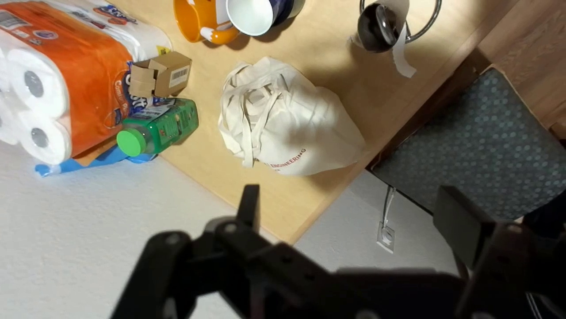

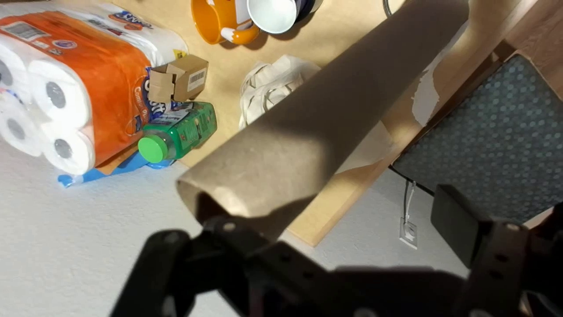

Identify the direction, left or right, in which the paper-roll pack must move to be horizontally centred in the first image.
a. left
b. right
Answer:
b. right
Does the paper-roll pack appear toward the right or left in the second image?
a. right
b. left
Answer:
b. left
